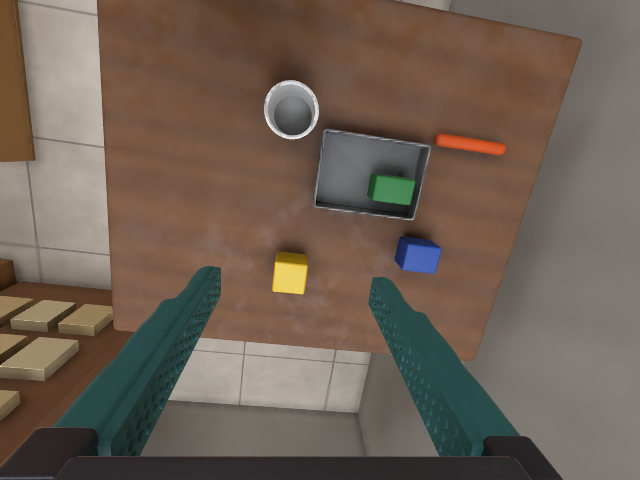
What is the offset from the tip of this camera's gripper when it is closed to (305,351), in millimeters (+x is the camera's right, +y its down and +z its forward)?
(-55, 494, 1249)

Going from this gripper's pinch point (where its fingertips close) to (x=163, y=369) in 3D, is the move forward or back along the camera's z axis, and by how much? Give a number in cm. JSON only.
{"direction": "back", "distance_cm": 7.6}

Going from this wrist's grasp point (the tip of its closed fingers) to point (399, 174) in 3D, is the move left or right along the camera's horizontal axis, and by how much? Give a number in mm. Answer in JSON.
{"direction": "right", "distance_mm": 123}

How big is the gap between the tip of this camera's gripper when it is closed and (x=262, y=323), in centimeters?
34.2

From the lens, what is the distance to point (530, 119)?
41.4cm

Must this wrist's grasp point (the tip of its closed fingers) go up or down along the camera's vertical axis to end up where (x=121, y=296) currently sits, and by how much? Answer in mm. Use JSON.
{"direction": "down", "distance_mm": 59}

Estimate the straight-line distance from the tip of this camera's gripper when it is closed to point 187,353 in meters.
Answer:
0.07

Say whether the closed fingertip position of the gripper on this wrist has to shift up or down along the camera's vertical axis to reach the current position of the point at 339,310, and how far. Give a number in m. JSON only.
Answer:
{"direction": "down", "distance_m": 0.087}

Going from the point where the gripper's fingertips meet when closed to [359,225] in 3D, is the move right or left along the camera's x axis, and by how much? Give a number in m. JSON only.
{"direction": "right", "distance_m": 0.070}

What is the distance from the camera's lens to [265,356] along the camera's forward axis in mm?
1410

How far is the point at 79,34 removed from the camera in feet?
3.31

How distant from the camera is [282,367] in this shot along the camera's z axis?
1433 mm

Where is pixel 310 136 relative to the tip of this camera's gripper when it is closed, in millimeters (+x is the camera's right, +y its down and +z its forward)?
(0, -163, 238)

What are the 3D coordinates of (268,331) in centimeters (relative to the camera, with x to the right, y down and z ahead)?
(-8.2, 14.6, 48.5)

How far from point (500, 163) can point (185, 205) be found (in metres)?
0.45

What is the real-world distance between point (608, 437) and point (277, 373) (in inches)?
49.25

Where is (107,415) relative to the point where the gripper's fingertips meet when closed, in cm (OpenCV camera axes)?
(-3.6, 1.5, -9.7)

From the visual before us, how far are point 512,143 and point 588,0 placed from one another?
1.097ft

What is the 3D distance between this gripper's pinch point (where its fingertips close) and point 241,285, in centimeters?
31.6

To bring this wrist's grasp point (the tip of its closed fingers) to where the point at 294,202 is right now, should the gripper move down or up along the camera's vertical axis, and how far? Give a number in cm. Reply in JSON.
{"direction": "up", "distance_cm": 7.8}
